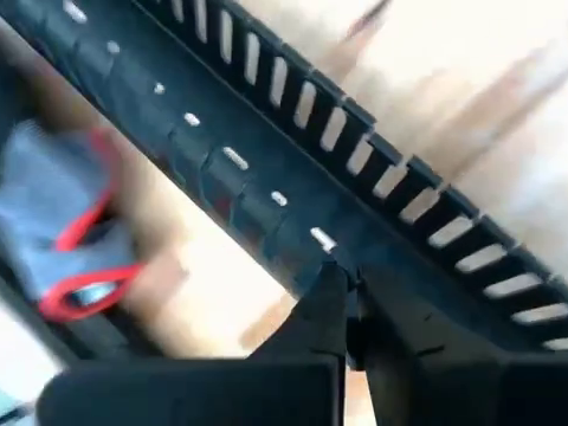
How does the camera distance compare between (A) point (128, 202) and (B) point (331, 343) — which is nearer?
(B) point (331, 343)

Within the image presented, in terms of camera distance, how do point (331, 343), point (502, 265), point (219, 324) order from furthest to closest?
1. point (219, 324)
2. point (502, 265)
3. point (331, 343)

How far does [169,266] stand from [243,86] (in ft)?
0.410

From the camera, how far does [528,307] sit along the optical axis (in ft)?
0.404

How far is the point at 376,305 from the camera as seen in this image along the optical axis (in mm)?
77

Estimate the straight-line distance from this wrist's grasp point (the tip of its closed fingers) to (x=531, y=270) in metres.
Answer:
0.058

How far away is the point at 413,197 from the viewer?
5.09 inches

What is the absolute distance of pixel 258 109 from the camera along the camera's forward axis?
0.154 metres

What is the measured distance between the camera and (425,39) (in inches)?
5.62

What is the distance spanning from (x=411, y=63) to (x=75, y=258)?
0.596 ft

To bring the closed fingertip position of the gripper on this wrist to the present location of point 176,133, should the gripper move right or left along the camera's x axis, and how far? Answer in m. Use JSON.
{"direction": "left", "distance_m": 0.061}

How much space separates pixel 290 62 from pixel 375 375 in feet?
0.327

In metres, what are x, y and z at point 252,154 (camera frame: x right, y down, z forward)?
(-0.011, -0.022, 0.146)

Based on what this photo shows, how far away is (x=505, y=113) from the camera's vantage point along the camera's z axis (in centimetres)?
13.8

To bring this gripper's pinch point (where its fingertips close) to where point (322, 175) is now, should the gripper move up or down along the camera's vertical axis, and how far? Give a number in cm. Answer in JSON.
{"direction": "up", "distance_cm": 3.5}

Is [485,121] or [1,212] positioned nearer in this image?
[485,121]

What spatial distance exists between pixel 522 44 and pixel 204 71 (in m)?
0.121

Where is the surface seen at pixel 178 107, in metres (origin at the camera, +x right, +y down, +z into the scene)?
(-0.039, -0.040, 0.149)

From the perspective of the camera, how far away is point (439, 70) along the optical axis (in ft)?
0.471

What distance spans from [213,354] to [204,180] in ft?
0.438

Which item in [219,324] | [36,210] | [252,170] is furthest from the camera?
[219,324]

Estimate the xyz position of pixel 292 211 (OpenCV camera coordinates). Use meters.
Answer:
(0.004, -0.001, 0.139)

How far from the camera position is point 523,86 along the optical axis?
0.133 m

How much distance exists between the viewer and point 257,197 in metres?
0.140

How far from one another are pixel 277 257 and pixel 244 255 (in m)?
0.068

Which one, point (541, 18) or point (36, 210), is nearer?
point (541, 18)

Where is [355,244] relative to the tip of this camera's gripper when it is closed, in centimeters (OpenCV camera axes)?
(0.5, -0.9, 2.9)
